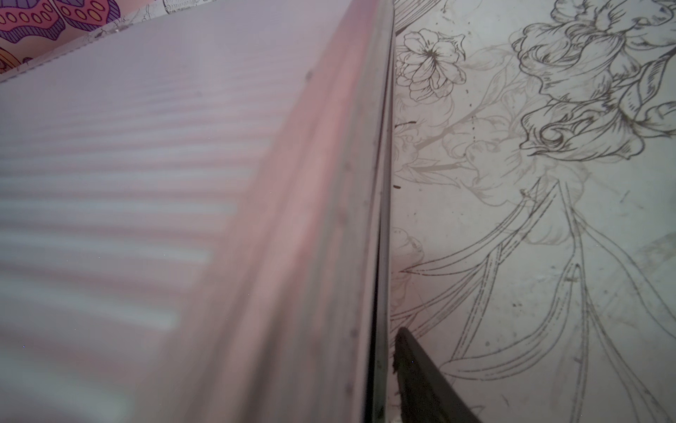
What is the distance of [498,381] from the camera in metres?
0.11

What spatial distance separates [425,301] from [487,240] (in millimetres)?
45

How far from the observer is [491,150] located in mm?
140

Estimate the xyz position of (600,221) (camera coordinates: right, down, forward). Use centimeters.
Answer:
(13.1, 0.6, 11.5)

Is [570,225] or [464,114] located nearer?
[570,225]

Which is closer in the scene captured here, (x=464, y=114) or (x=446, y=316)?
(x=446, y=316)

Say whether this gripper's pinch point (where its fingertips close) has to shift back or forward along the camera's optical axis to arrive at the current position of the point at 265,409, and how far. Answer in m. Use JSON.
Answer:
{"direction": "back", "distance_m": 0.032}

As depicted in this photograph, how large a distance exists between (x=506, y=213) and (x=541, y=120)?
5.9cm

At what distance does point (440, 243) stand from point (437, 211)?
1.7 centimetres

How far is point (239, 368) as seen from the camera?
0.215ft

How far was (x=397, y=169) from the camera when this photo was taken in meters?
0.15

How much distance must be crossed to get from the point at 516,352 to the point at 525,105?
12.9 cm

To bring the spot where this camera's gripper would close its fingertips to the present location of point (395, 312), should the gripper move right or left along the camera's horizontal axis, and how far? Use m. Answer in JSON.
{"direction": "right", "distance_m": 0.033}

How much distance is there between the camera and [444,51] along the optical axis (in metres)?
0.17

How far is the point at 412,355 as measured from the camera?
78 millimetres

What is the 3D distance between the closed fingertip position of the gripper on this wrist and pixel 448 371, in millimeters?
61

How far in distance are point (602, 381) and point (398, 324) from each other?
8.2 centimetres

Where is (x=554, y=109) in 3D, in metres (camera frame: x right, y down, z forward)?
(0.130, -0.054, 0.138)

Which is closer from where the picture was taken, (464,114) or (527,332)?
(527,332)

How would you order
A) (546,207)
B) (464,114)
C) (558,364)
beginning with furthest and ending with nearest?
(464,114) → (546,207) → (558,364)

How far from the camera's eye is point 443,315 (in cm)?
12.0

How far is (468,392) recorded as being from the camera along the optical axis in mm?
107

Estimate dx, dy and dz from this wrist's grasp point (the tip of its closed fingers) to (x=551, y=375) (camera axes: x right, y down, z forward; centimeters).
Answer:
(9.4, 1.7, 0.7)

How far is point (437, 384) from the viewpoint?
0.07 meters

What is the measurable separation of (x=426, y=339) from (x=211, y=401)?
3.85 inches

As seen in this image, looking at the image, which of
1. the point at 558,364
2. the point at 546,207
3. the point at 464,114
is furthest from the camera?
the point at 464,114

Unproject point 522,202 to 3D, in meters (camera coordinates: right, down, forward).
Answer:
(0.102, -0.003, 0.127)
